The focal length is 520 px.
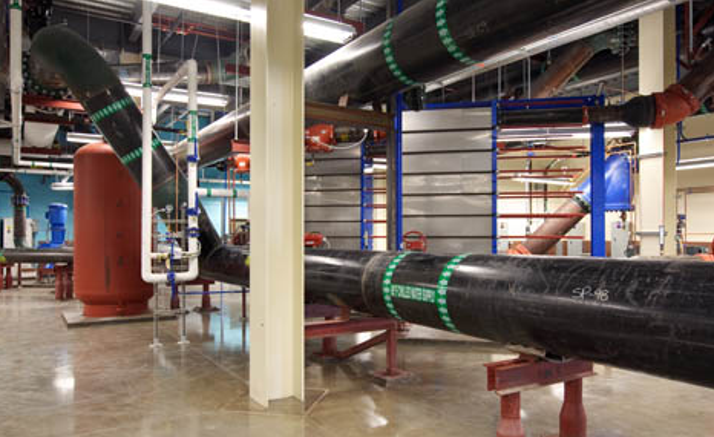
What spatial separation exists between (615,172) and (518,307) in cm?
732

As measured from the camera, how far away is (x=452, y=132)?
635cm

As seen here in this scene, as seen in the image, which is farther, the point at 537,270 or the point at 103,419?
the point at 103,419

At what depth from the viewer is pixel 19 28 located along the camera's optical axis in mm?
6222

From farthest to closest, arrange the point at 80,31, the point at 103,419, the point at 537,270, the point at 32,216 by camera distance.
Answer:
the point at 32,216
the point at 80,31
the point at 103,419
the point at 537,270

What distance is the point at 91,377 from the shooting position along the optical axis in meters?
4.86

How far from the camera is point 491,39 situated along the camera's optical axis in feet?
12.0

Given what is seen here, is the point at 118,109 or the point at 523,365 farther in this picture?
the point at 118,109

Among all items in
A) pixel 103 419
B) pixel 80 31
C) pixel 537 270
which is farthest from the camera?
pixel 80 31

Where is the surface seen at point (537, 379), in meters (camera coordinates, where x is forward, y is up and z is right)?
(3.03, -0.93, 1.04)

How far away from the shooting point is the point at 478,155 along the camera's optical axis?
629cm

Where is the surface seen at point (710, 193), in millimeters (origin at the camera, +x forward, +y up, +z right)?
(13536, 650, 9242)

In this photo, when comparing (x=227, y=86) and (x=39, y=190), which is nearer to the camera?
(x=227, y=86)

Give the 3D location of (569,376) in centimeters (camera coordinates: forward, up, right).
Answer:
(316, -95, 128)

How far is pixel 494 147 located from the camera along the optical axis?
6.26m

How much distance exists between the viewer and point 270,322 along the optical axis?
3937 mm

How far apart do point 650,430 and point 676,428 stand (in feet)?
0.66

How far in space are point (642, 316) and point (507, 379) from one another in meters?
0.87

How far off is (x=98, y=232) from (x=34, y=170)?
8.61 metres

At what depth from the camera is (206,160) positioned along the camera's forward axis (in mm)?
8602

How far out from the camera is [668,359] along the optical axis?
2228mm

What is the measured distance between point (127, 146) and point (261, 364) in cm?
329

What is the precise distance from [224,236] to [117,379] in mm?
2801
